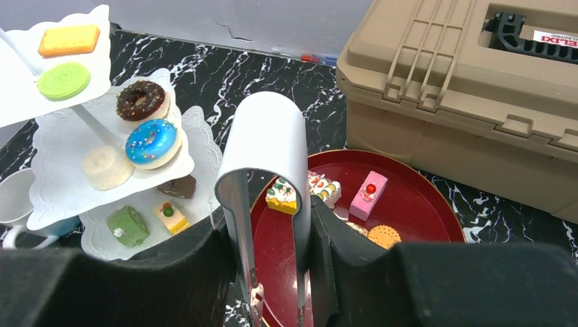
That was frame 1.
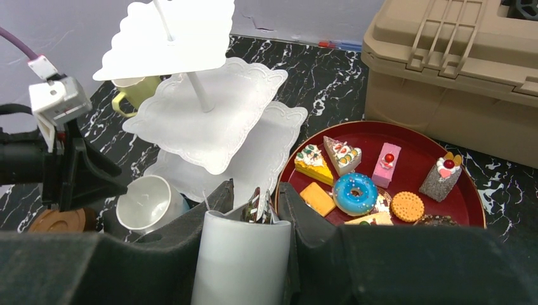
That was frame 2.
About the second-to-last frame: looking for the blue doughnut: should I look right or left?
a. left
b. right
a
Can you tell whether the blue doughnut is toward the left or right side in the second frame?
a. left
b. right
b
